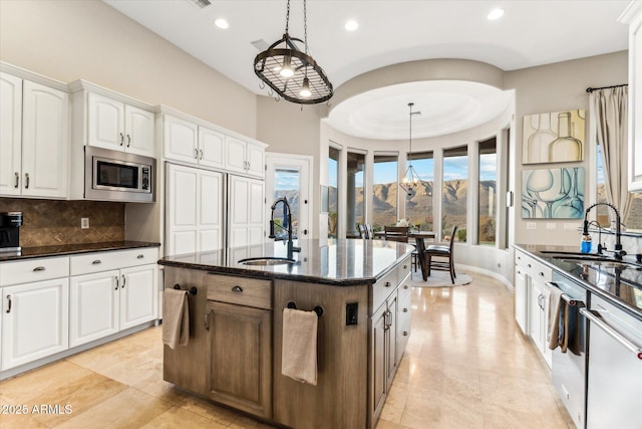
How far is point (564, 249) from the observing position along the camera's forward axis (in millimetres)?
2943

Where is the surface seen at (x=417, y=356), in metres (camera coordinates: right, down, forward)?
(0.86, 1.25, 2.69)

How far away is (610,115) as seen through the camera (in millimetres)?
4008

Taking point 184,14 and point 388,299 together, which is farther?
point 184,14

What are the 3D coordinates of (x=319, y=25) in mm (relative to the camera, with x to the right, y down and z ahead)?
(-18, -2278, 3664)

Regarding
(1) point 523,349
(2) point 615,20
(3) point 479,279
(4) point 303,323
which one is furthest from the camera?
(3) point 479,279

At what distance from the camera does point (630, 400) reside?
3.77 ft

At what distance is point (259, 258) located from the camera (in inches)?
83.2

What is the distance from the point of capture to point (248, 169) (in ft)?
15.0

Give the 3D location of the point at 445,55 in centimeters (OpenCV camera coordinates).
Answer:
(178, -225, 431)

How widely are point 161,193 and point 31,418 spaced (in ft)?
6.87

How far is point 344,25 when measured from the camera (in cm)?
367

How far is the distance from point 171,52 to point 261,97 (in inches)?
71.8

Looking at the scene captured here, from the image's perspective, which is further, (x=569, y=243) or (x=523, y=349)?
(x=569, y=243)

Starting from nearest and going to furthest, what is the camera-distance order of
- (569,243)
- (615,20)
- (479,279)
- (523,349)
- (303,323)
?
(303,323) → (523,349) → (615,20) → (569,243) → (479,279)

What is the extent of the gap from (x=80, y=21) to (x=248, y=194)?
2.59 meters

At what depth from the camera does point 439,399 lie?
2051 mm

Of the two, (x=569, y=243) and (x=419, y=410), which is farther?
(x=569, y=243)

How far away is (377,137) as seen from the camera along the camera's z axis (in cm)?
746

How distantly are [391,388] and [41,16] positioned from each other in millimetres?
4402

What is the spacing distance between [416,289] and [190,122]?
162 inches

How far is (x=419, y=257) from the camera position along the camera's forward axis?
5.61m

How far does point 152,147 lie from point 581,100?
18.4 ft
